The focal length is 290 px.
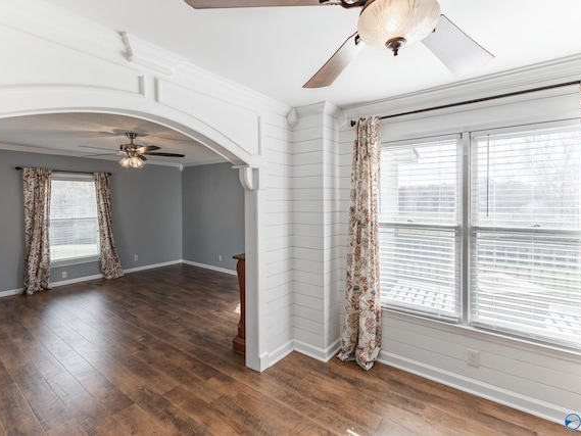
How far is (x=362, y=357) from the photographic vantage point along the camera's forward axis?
2.75m

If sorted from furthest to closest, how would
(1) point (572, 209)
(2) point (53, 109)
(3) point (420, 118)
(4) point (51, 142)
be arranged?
1. (4) point (51, 142)
2. (3) point (420, 118)
3. (1) point (572, 209)
4. (2) point (53, 109)

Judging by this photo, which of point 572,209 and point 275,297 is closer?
point 572,209

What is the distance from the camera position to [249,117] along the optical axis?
8.57ft

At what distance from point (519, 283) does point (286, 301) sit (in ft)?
6.73

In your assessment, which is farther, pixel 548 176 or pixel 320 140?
pixel 320 140

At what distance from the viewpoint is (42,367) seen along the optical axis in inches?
115

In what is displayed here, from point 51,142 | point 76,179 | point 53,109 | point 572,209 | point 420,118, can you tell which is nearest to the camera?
point 53,109

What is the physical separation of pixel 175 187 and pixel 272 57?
20.1 ft

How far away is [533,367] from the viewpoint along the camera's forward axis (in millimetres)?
2137

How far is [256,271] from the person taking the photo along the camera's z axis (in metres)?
2.74

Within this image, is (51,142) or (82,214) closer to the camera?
(51,142)

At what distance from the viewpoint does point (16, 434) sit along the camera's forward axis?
208 cm

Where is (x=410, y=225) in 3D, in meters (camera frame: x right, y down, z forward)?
(1.14, 0.07, 2.71)

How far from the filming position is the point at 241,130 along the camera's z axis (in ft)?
8.29

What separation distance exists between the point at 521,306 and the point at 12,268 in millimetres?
7260

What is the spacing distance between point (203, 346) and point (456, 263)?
2718 mm

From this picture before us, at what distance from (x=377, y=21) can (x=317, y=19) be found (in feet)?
2.40

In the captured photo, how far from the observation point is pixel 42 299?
4.95m

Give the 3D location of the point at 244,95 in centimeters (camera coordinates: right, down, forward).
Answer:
(-39, -105, 252)

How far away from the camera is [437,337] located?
2562mm

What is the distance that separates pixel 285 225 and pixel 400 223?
1.14 meters

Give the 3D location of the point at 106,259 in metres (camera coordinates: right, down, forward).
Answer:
(-3.79, 0.87, 6.19)
